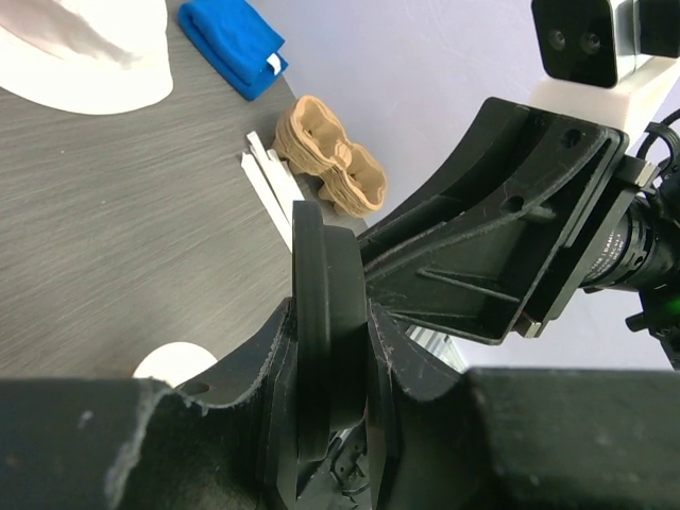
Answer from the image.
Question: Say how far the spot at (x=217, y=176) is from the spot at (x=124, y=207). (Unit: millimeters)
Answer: 141 millimeters

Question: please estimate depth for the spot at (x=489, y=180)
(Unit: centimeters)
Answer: 19.3 centimeters

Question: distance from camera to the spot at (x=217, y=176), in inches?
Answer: 22.6 inches

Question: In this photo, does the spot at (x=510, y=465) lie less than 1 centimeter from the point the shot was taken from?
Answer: no

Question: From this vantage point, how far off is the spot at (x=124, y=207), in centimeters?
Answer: 46.6 centimeters

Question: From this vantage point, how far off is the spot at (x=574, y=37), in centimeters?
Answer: 17.5 centimeters

